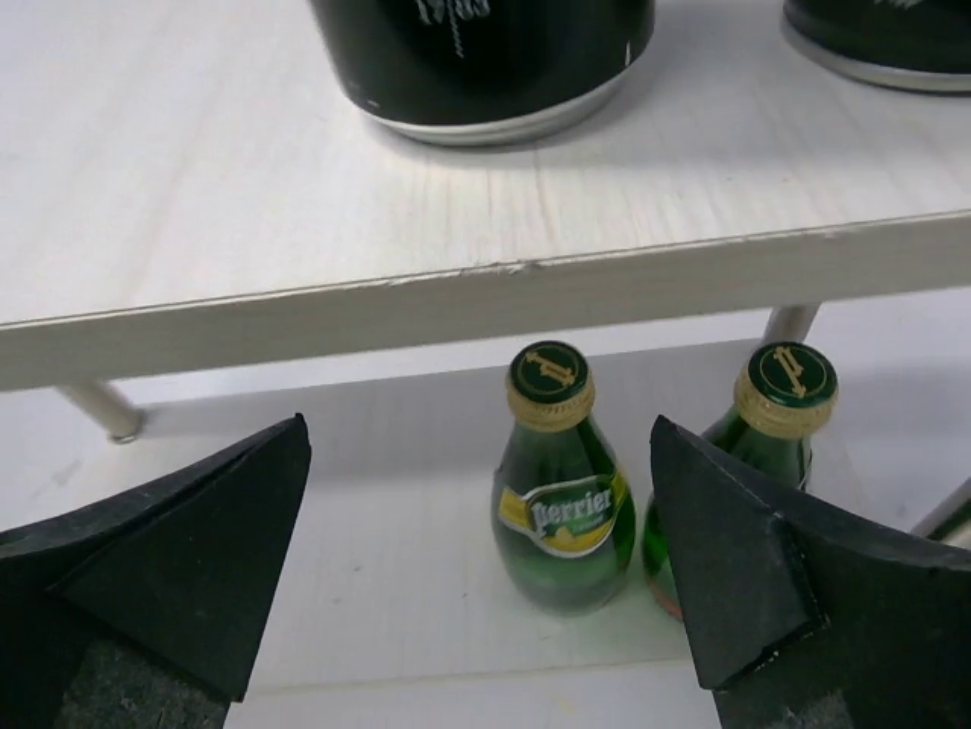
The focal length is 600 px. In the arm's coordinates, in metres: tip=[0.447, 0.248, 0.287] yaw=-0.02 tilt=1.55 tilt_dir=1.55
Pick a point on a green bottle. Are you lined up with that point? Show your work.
Green bottle: pixel (565, 523)
Going straight down, the gripper lands at: (546, 639)
Gap right in the image ~ 0.018 m
Gap up in the image ~ 0.012 m
Image right, in the arm's axes = (cos(yaw), sin(yaw)) = (cos(-0.02), sin(-0.02)) = (1.000, -0.020)
Image up, in the arm's axes = (-sin(yaw), cos(yaw)) = (0.020, 1.000)
Move = gap right * image right + gap up * image up = 0.018 * (1.000, -0.020) + 0.012 * (0.020, 1.000) = (0.018, 0.012) m
New position = tip + move = (0.447, 0.248) + (0.018, 0.012) = (0.465, 0.260) m
Distance to move = sqrt(0.018**2 + 0.012**2) = 0.022 m
Lined up (within 0.02 m)? 0.022 >= 0.02, so no
